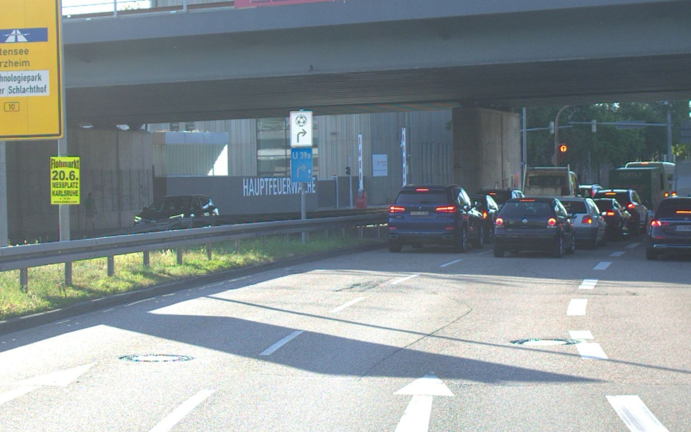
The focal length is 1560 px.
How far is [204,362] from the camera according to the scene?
14.7 m

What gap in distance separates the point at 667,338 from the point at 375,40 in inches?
1117

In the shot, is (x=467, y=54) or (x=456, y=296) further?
(x=467, y=54)

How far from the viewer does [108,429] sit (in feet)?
34.2

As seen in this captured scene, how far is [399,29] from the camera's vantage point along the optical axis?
44771 millimetres

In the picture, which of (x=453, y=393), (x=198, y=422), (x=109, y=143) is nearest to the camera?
(x=198, y=422)

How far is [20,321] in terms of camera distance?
17756mm

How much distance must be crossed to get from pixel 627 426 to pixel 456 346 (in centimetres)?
595

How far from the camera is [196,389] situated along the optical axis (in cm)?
1259

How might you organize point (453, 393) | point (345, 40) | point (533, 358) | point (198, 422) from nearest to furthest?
point (198, 422) < point (453, 393) < point (533, 358) < point (345, 40)

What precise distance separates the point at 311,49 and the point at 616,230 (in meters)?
10.3

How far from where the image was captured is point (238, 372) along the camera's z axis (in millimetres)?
13855

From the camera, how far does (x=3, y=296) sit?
20063 mm

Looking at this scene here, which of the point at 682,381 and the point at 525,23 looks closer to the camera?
the point at 682,381

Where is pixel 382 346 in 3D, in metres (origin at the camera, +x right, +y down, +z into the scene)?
(0.39, 1.38, 16.55)

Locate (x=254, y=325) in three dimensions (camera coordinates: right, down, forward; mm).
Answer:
(-1106, 1318, 18876)

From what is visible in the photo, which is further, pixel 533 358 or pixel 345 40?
pixel 345 40

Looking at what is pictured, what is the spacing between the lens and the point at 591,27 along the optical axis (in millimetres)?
42317

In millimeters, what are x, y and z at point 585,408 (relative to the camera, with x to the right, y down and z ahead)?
(1796, 1428, 11722)

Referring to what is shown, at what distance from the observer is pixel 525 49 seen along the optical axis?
43148mm

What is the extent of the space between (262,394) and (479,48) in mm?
32294

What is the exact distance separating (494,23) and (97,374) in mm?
31306

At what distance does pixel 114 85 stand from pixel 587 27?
16.2 m
